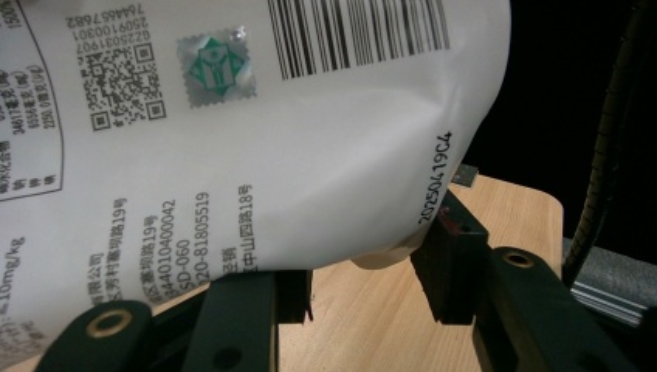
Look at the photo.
Prompt: For this photo, is the spot at (495, 67) or the spot at (315, 354) closer to the camera?
Response: the spot at (495, 67)

Prompt: Say whether the pouch at pixel (271, 155) is located less than 30 millimetres from the camera that shot this.
Response: Nope.

Prompt: Taking depth into account, what's the distance between the spot at (79, 338) and the spot at (315, 354)? Answer in millimetres.
Response: About 168 millimetres.

Prompt: Less than 150 millimetres between the lens and the spot at (257, 98)?
Response: Yep.

Prompt: Distance of the spot at (495, 67) relative to the pouch at pixel (271, 155)? Answer in millimetres.
Response: I'd say 44 millimetres.

